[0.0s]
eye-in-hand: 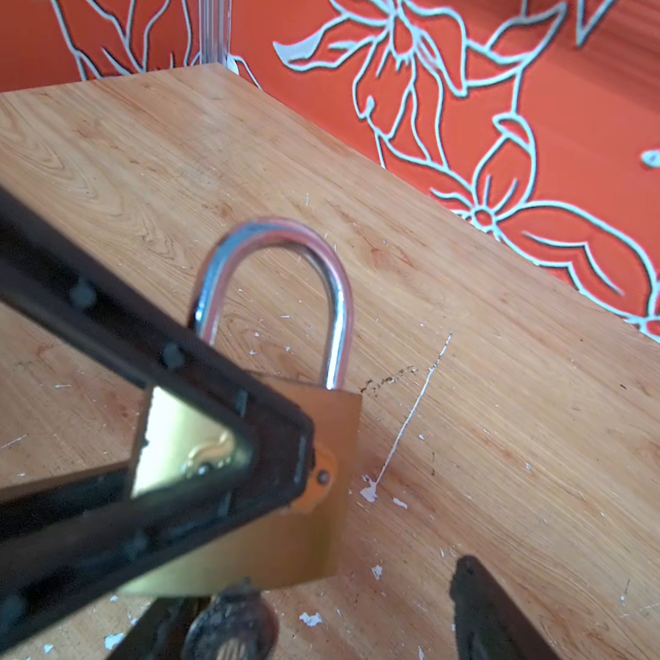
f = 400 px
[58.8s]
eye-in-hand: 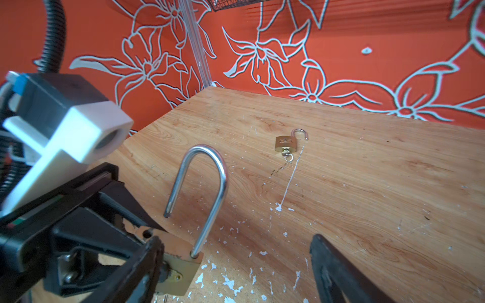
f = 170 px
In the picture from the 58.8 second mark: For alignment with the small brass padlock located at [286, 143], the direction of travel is right.
